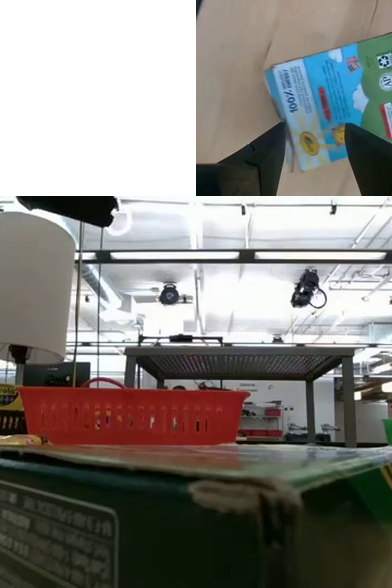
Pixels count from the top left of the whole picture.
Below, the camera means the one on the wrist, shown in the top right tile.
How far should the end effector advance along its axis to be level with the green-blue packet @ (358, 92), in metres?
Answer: About 0.014 metres along the axis.
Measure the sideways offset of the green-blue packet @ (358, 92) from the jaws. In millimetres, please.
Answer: It's 27 millimetres to the right.
